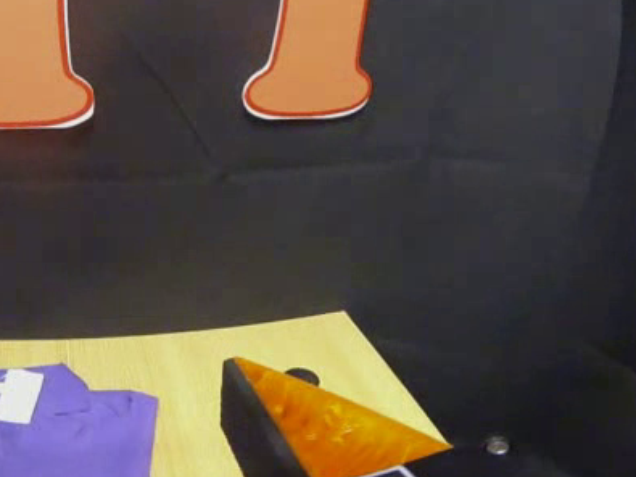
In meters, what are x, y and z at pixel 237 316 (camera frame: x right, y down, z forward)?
(-0.112, 0.129, 0.757)

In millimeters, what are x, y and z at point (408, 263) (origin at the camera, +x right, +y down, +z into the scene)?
(146, 46, 822)

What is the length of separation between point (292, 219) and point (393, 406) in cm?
33.0

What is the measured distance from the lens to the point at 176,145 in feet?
1.691

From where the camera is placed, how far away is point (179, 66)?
0.458 metres

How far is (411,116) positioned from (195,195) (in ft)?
0.969

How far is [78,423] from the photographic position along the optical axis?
53.9cm

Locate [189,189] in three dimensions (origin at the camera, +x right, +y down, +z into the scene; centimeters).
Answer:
(-14.3, -6.2, 56.2)

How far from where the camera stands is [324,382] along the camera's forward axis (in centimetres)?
73.0

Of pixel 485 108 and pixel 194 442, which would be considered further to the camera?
pixel 485 108

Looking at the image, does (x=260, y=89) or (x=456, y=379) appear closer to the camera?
(x=260, y=89)

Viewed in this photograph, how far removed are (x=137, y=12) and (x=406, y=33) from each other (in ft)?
1.036

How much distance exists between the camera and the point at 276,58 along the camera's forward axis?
0.503m

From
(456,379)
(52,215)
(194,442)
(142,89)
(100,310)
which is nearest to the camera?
(142,89)

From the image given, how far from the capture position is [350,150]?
0.633 m

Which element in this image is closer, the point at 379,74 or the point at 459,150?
the point at 379,74

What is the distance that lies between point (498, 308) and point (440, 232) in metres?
0.260

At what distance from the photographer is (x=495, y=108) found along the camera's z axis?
705mm

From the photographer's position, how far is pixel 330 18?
503mm

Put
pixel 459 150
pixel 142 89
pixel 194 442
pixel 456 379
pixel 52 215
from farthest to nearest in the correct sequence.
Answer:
pixel 456 379 → pixel 459 150 → pixel 194 442 → pixel 52 215 → pixel 142 89

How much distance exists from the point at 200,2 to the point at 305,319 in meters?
0.591

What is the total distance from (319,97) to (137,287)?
347mm

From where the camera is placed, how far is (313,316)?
0.856 metres
